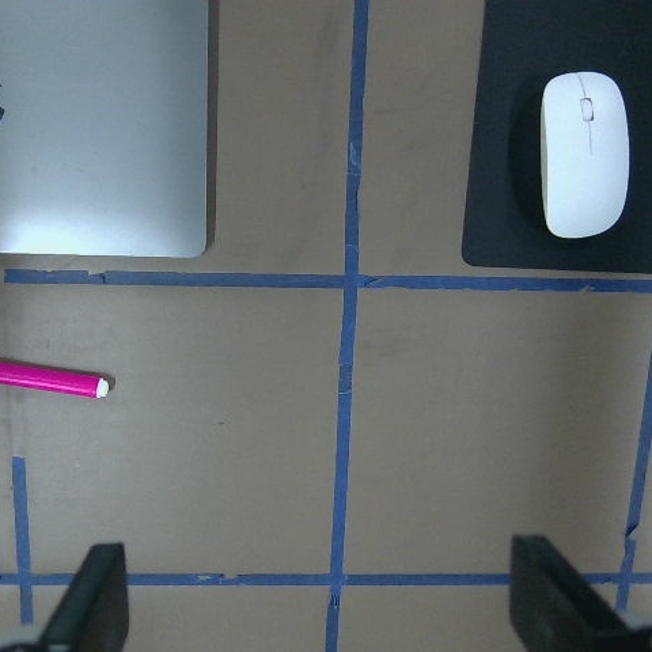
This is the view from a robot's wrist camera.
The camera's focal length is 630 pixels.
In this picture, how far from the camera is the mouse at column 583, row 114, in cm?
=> 42.7 cm
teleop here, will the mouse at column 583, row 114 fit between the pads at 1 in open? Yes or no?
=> No
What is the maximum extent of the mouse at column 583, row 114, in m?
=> 0.112 m
